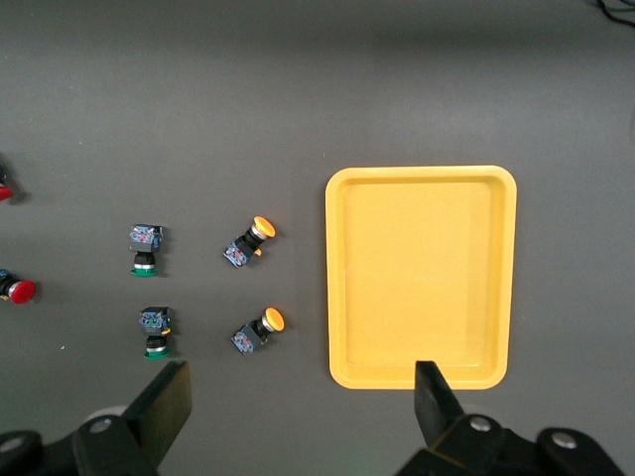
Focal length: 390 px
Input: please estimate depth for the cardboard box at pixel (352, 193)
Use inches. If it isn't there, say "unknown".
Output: unknown
